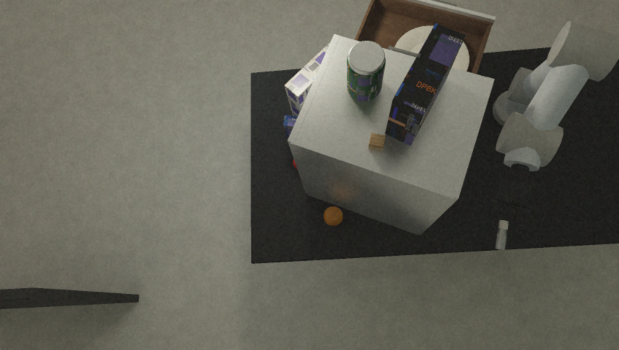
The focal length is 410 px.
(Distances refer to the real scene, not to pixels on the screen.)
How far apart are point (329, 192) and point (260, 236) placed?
292 mm

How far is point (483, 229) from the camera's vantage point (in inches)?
51.93

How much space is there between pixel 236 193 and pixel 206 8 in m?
1.197

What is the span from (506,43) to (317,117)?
1.763m

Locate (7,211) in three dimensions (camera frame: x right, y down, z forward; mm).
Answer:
(-1606, 196, 2190)

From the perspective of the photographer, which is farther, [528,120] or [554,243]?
[554,243]

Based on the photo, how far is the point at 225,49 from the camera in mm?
2392

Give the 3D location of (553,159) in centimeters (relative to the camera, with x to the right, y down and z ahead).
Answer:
(81.3, -5.2, 137.0)

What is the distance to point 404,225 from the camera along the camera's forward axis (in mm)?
1283

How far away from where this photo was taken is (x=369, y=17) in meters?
1.240

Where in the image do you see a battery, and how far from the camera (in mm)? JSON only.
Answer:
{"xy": [501, 235], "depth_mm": 985}

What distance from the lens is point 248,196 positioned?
210.5 cm

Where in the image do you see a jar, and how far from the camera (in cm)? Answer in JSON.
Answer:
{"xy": [365, 70], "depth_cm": 85.8}

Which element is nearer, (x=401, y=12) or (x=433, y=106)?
(x=433, y=106)

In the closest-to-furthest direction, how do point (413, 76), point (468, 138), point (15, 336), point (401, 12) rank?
point (413, 76) < point (468, 138) < point (401, 12) < point (15, 336)

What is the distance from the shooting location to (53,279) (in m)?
2.056

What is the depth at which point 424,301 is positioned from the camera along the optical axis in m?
1.881

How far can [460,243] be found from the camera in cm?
131.2

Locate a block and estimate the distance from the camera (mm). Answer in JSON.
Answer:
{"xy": [377, 141], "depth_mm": 920}

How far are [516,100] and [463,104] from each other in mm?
448

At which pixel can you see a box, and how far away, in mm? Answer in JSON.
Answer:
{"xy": [423, 83], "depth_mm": 792}
